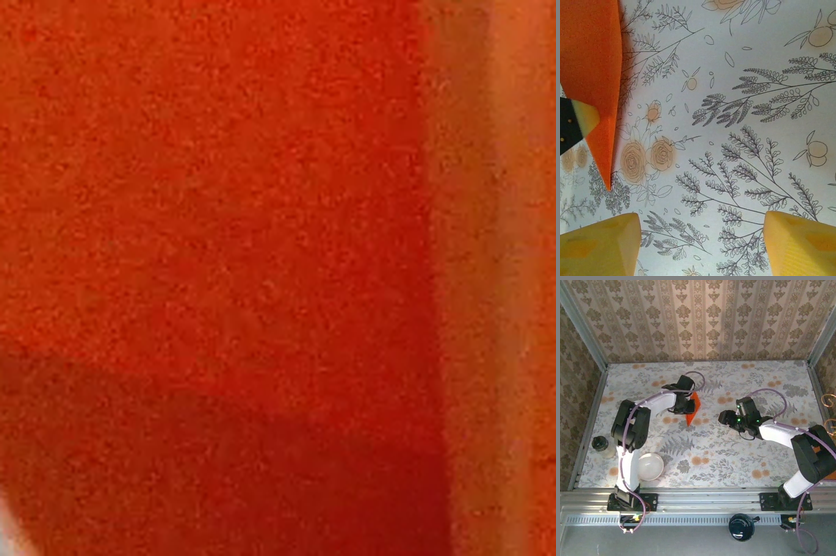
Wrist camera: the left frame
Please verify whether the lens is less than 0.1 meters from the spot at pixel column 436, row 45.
Yes.
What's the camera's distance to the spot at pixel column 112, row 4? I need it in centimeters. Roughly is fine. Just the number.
8
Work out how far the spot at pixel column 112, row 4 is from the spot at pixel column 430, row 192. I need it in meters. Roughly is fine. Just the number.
0.03
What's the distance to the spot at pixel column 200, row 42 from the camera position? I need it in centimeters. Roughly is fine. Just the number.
8
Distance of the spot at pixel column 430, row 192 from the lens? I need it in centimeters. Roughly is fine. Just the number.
8
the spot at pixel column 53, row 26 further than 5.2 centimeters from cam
Yes.
